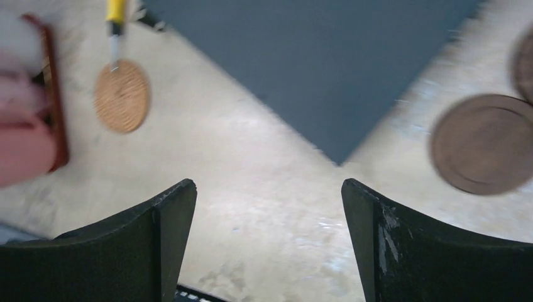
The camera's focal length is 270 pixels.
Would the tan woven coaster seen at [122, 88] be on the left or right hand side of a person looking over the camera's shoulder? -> Left
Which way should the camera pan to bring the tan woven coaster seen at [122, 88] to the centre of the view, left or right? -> Left
